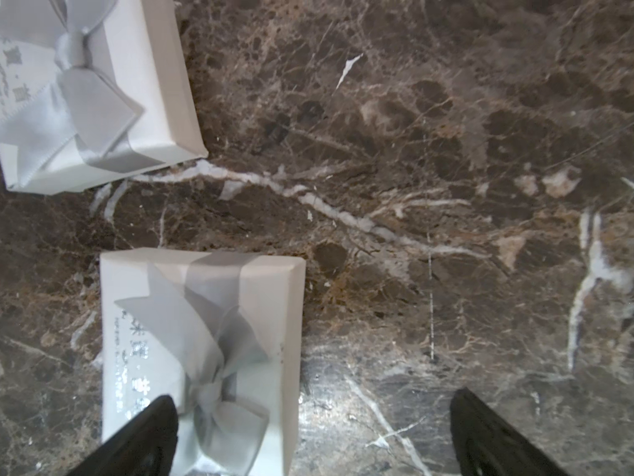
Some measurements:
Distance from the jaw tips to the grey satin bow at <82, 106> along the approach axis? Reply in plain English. About 4.7 centimeters.
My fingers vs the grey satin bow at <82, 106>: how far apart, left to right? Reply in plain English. Probably 8.3 centimeters left.
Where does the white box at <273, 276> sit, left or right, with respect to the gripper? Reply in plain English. Left, as far as I can tell.
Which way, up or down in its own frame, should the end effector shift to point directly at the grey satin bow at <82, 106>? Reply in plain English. It's up in the gripper's frame.
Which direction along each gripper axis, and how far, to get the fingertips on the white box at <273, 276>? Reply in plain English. Move 1.5 centimeters left, 3.4 centimeters up and 2.4 centimeters forward.
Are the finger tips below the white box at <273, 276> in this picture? Yes.
